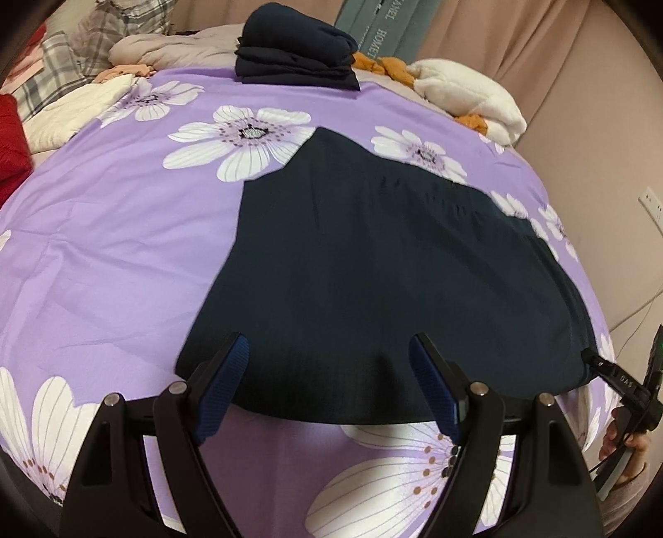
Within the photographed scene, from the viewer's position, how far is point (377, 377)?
0.15 metres

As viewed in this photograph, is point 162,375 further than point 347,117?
No

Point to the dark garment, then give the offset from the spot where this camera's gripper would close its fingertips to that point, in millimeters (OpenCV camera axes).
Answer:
(373, 265), offset (31, -39, 63)

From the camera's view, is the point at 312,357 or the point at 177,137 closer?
the point at 312,357

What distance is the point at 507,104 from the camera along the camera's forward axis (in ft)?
1.90

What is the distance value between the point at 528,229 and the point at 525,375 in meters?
0.32

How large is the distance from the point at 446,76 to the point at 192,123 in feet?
2.57

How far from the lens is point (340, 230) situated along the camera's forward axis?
0.20 meters

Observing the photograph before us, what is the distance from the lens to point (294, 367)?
139mm

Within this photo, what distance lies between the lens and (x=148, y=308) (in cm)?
14.0

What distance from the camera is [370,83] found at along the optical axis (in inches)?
20.96

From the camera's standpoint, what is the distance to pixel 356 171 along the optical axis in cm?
26.5

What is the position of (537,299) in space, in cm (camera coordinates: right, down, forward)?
(25.0, 3.6, 23.7)

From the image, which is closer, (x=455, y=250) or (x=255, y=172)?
(x=455, y=250)

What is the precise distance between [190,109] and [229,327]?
41.2 cm

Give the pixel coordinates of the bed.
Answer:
(103, 248)

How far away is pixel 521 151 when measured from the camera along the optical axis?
46.09 inches

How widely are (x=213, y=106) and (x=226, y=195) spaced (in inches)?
10.50

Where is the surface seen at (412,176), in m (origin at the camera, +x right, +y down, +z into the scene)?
(0.108, -0.128, 0.318)
